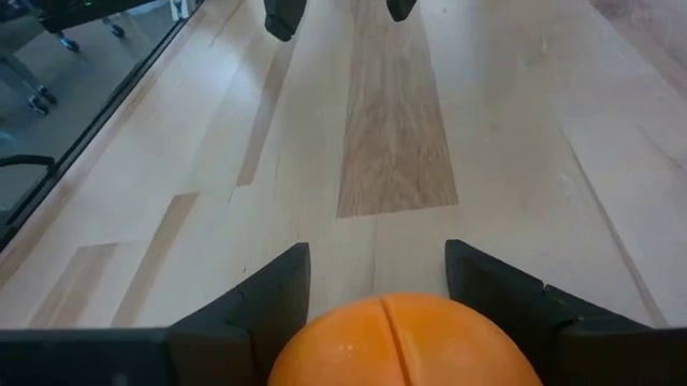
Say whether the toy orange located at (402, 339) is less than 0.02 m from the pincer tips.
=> nope
